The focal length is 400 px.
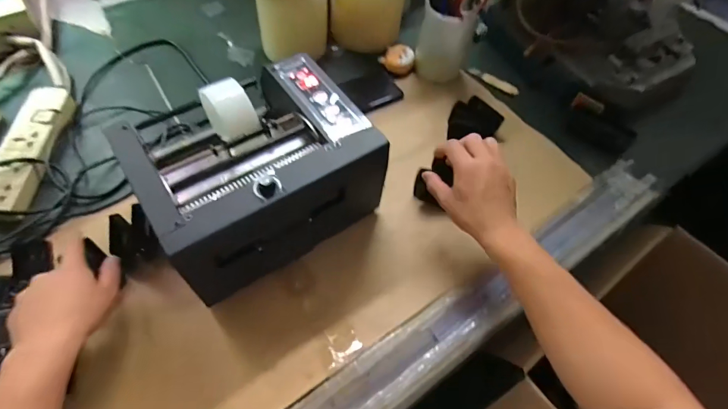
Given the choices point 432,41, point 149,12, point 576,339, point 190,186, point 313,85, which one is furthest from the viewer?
point 149,12

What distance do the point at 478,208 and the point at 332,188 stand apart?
164 millimetres

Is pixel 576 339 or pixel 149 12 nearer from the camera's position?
pixel 576 339

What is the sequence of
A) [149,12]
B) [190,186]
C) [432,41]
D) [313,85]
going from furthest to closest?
1. [149,12]
2. [432,41]
3. [313,85]
4. [190,186]

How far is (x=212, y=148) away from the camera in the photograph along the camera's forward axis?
0.454 m

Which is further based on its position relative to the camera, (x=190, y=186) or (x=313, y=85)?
(x=313, y=85)

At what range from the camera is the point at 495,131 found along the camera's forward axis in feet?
2.178

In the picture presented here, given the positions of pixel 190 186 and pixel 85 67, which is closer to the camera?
pixel 190 186

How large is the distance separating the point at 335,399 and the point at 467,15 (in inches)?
22.98

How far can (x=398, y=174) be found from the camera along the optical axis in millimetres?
609

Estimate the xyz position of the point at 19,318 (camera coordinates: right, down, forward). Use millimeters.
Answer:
(-314, 105, 365)

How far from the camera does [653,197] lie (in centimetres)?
60.7

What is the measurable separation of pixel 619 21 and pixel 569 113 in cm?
21.8

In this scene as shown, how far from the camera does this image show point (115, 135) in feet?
1.413

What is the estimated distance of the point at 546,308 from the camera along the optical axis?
0.401 m

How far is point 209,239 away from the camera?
0.384 meters

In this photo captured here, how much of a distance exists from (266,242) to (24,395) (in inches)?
9.27

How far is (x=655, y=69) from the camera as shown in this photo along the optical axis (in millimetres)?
641

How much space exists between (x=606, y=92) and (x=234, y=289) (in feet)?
2.219

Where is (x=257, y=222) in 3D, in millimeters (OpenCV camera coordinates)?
(-110, 19, 414)

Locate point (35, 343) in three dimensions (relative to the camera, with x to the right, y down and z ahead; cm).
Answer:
(-28.6, 12.1, 34.7)

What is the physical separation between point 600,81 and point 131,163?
0.711 meters

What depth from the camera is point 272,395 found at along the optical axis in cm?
44.6
